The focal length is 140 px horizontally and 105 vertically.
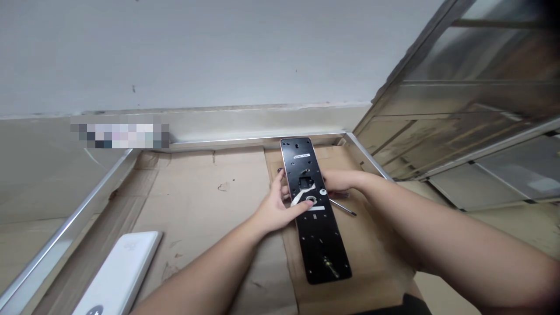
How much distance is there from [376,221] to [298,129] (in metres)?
0.372

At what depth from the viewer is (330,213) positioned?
27.6 cm

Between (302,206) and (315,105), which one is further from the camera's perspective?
(315,105)

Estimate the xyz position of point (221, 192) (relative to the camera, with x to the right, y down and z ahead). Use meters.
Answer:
(-0.157, 0.120, 0.371)

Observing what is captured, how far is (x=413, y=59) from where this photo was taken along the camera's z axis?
0.939ft

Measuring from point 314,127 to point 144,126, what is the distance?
46.3cm

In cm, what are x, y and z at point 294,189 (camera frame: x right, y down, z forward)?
(3.3, 8.7, 29.3)

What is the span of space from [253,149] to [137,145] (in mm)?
300

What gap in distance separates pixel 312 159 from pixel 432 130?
0.614 meters

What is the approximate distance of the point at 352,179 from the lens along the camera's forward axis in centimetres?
27.2

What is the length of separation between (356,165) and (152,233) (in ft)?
1.815

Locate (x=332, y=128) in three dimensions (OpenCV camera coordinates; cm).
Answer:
(17.2, -12.9, 44.0)

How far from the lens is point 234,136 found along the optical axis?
0.389 m

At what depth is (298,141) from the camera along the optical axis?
340 mm

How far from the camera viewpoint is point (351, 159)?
450mm

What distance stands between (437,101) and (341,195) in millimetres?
469

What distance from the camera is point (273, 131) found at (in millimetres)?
398

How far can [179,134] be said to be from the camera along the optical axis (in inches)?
14.88

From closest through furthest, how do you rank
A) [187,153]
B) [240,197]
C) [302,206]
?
[302,206] → [240,197] → [187,153]

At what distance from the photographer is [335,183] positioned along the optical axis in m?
0.292

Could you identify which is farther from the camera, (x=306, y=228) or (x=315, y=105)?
(x=315, y=105)

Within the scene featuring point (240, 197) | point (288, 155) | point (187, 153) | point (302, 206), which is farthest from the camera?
point (187, 153)
